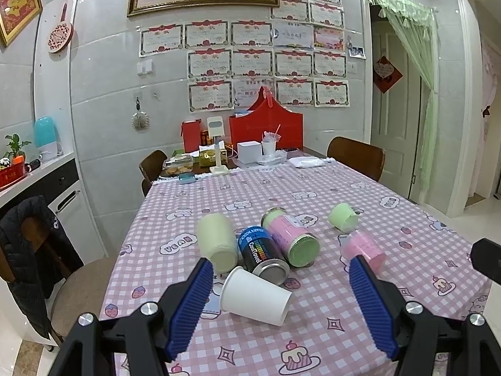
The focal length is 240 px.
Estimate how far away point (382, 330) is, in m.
0.074
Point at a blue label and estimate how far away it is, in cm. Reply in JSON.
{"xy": [255, 232], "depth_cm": 42.7}
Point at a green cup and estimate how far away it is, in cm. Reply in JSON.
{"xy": [343, 217], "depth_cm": 51.5}
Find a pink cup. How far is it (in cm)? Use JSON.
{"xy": [360, 243], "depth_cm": 40.5}
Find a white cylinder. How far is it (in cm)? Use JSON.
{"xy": [247, 295], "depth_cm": 29.7}
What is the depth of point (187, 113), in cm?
129.3
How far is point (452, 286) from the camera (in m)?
0.338
